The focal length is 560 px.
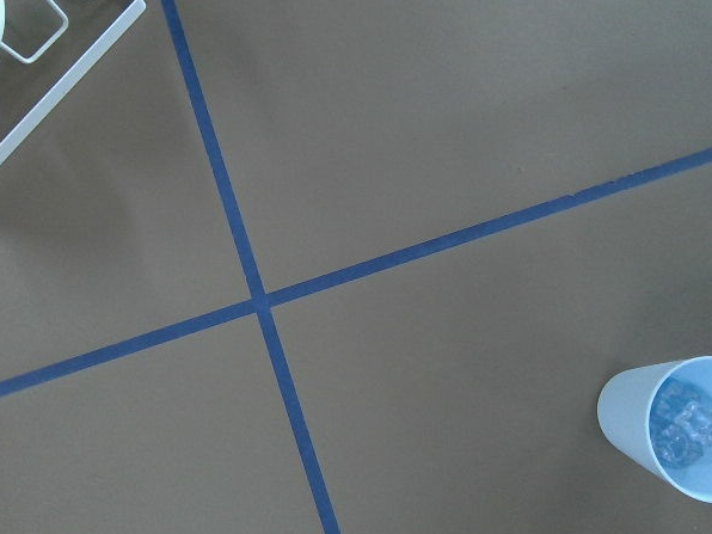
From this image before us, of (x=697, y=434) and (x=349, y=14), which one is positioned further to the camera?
(x=349, y=14)

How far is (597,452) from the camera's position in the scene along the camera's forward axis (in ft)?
1.234

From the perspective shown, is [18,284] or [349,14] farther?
[349,14]

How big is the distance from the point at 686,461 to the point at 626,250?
0.469 ft

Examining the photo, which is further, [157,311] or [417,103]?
[417,103]

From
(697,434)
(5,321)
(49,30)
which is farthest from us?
(49,30)

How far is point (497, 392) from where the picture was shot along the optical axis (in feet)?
1.247

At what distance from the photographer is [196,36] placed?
1.348 feet

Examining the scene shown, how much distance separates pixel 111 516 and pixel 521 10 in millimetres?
462

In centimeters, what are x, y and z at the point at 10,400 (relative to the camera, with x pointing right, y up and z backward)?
(-23.5, -9.1, -37.1)

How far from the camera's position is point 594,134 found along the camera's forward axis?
40.8cm

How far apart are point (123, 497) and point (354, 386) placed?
17.0 cm

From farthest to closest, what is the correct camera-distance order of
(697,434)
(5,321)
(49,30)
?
(49,30)
(5,321)
(697,434)

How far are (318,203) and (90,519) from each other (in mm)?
262

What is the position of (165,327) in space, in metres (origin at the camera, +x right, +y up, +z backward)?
(-0.131, -0.042, -0.381)

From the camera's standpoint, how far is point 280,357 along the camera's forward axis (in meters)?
0.380

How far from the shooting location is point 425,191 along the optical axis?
0.399 m

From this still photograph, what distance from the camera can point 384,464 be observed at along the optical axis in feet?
1.220

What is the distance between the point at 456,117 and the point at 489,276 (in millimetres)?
118

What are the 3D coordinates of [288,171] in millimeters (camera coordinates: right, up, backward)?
(-48, 68, -398)

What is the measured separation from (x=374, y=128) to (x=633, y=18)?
0.701 ft

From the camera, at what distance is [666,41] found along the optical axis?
16.53 inches

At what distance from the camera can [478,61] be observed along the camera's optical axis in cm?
41.4
